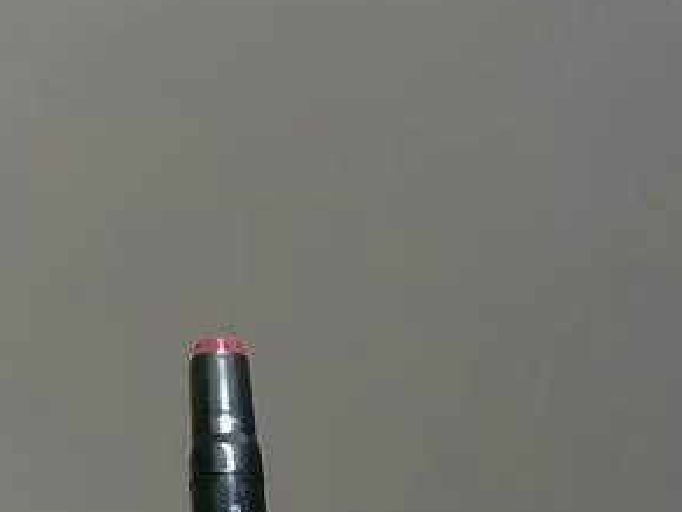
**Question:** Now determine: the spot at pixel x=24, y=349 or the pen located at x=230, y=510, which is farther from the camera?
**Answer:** For the spot at pixel x=24, y=349 versus the pen located at x=230, y=510, the deeper object is the spot at pixel x=24, y=349.

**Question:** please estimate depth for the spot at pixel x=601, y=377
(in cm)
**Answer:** The depth of the spot at pixel x=601, y=377 is 24.9cm.

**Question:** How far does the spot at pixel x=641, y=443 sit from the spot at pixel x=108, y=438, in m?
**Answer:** The spot at pixel x=641, y=443 lies at a distance from the spot at pixel x=108, y=438 of about 0.169m.

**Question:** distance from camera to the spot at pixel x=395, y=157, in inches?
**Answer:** The z-distance from the camera to the spot at pixel x=395, y=157 is 10.9in.

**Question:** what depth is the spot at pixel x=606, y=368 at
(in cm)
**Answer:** The spot at pixel x=606, y=368 is at a depth of 24.9cm.

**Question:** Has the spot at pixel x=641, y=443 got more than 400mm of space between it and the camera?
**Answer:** No.

